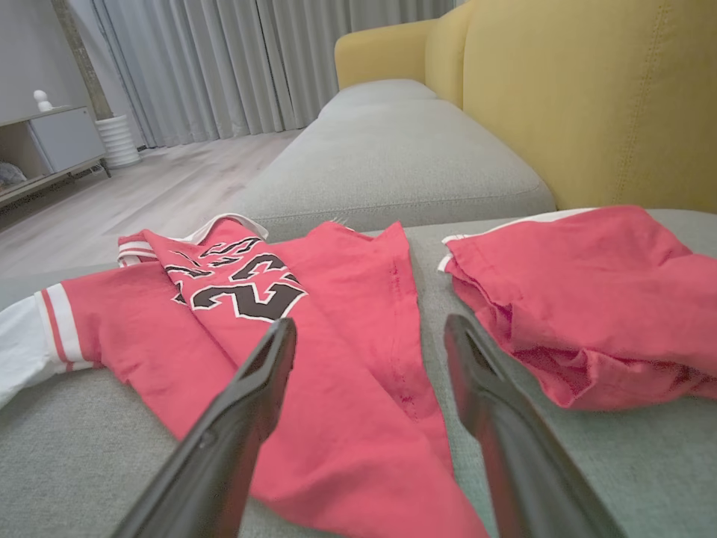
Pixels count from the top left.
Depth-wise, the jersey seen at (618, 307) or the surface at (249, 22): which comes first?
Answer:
The jersey seen at (618, 307).
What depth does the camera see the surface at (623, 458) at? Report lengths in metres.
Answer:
0.14 meters.
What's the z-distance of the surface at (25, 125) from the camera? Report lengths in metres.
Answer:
2.11 meters.
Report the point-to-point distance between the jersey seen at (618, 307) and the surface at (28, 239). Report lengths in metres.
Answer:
2.31 meters.
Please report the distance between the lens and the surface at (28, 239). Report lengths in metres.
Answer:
1.74 meters.
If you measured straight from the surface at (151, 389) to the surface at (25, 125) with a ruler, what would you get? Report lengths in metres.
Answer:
2.75 meters.
